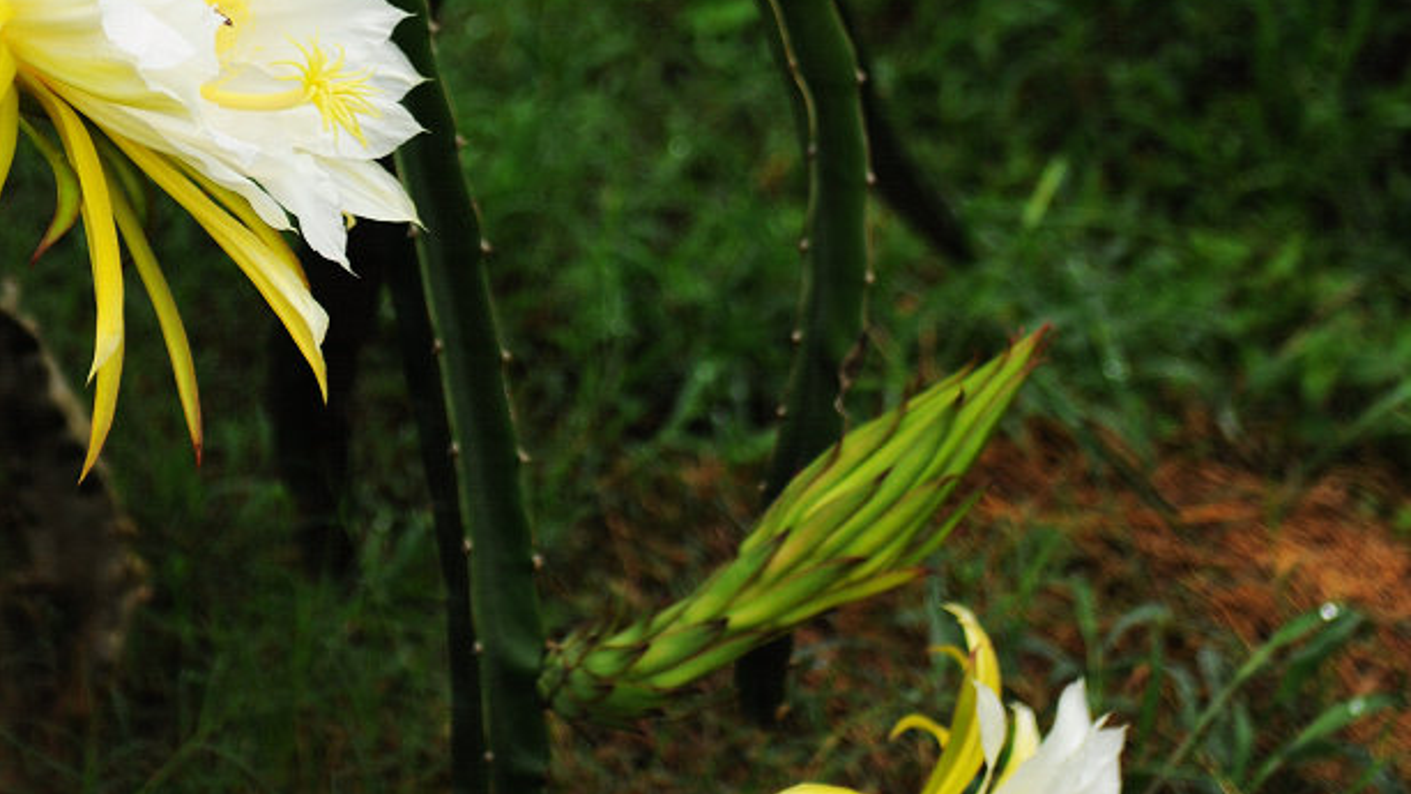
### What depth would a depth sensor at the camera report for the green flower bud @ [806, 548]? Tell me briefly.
Depth: 106.8 cm.

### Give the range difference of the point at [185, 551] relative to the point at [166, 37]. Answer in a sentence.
The point at [185, 551] sits 65.2 cm further back.

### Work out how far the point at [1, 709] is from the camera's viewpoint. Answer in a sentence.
It's about 145.1 cm away.

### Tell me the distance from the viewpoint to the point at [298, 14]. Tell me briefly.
Depth: 100.0 cm.

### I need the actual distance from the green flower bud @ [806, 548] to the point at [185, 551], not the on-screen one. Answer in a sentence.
I'd say 56.3 cm.

